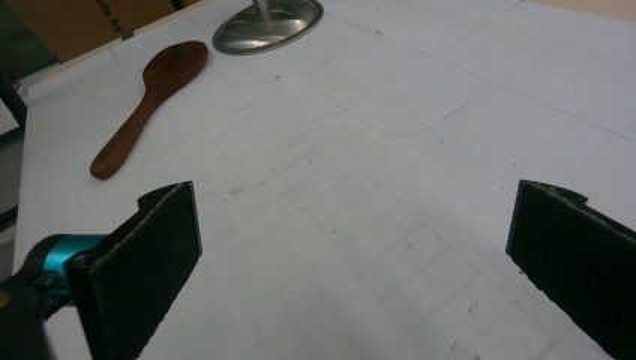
Is the wooden spoon seen at (152, 98) less than 57 centimetres away from where the picture was taken?
Answer: Yes
How far do you reckon pixel (569, 38) is from the wooden spoon seen at (152, 98)?
Answer: 38.9 centimetres
What depth does the camera see pixel (506, 39) at?
Answer: 28.9 centimetres
Now find how far pixel (506, 39) is from pixel (105, 75).
Answer: 47.0 centimetres
Please report the distance between the lens and pixel (570, 336).
Answer: 13.8 centimetres
